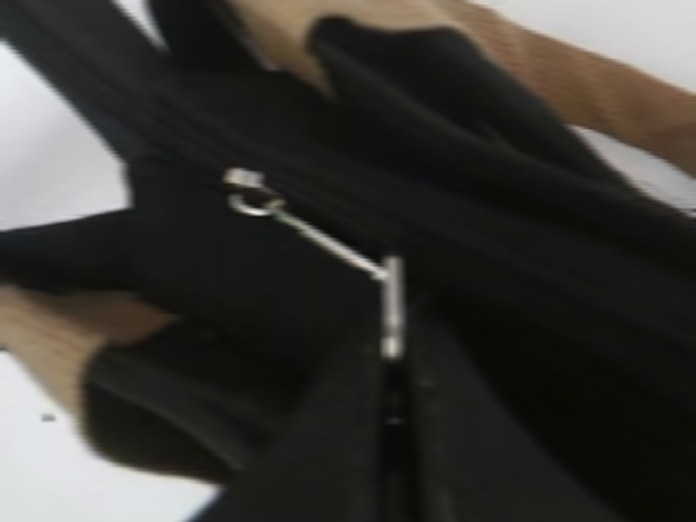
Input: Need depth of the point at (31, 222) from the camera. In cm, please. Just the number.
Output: 38.6
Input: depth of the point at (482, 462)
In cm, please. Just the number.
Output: 7.7
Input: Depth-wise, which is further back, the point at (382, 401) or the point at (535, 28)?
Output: point at (535, 28)
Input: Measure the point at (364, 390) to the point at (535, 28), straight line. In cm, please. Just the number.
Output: 23.8
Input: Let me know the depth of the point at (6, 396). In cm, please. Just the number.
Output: 38.4
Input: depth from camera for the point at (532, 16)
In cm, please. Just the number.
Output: 29.2
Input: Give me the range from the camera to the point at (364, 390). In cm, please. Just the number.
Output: 9.3
